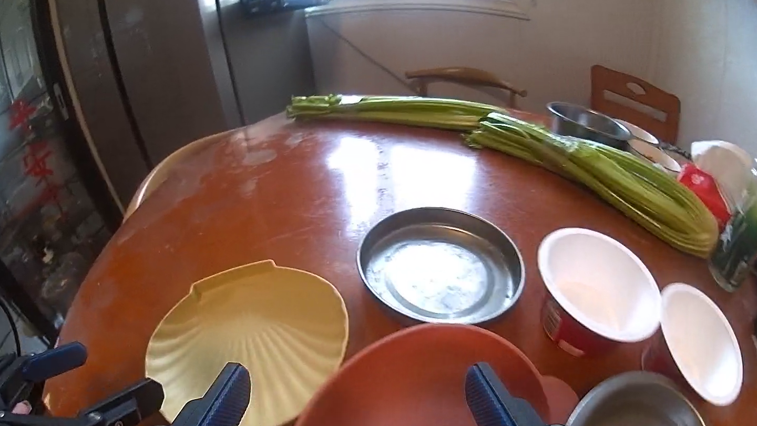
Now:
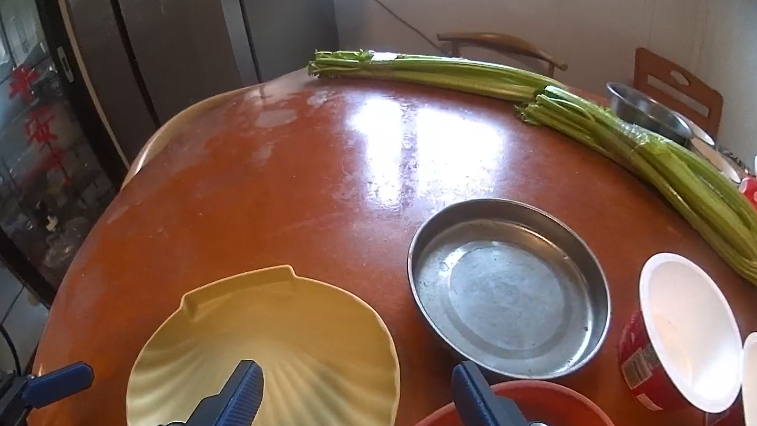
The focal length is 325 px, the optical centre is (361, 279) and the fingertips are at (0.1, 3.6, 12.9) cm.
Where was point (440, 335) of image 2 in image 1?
[384, 303]
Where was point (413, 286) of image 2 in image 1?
[362, 272]
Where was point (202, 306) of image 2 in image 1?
[205, 293]
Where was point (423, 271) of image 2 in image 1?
[371, 263]
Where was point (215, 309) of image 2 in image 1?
[215, 296]
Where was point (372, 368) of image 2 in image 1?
[330, 325]
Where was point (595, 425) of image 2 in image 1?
[515, 364]
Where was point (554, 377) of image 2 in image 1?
[470, 323]
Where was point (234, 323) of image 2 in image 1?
[229, 304]
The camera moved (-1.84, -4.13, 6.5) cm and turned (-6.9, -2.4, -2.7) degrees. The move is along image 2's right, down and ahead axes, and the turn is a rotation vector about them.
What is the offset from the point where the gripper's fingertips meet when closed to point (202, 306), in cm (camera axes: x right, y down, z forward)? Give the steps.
Same point in image 1: (205, 293)
Lens distortion: small
Corrected for the turn = (205, 293) rotated by (6.9, 2.4, 2.7) degrees = (221, 247)
Shift in y = 247 - 306 = -59 px
Pixels from centre = 247 - 279 = -32 px
Depth = (focal length * move down - pixels from centre * move ahead) / shift = (325 * (-4.13) - (-32) * 6.5) / (-59) = (-1342.25 - (-208)) / (-59) = -1134.25 / (-59) = 19.2 cm
Right of the camera ≈ -10.3 cm
Down from the camera ≈ 1.7 cm
Offset = (right, down, depth) - fingertips = (-10.3, 1.7, 19.2) - (0.1, 3.6, 12.9) = (-10.4, -1.9, 6.3) cm
Is that point where the fingertips would close? no
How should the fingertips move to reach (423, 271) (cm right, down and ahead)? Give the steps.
Same point in image 1: (371, 263)
Lens distortion: small
Corrected for the turn = (371, 263) rotated by (6.9, 2.4, 2.7) degrees = (387, 224)
Shift in y = 224 - 271 = -47 px
Pixels from centre = 224 - 279 = -55 px
Depth = (focal length * move down - pixels from centre * move ahead) / shift = (325 * (-4.13) - (-55) * 6.5) / (-47) = (-1342.25 - (-357.5)) / (-47) = -984.75 / (-47) = 21.0 cm
Right of the camera = (x - centre x) * depth / focal length = (423 - 361) * 21.0 / 325 = 4.0 cm
Down from the camera = (y - centre y) * depth / focal length = (271 - 279) * 21.0 / 325 = -0.5 cm
Offset = (right, down, depth) - fingertips = (4.0, -0.5, 21.0) - (0.1, 3.6, 12.9) = (3.9, -4.1, 8.1) cm
Is that point where the fingertips would close? no
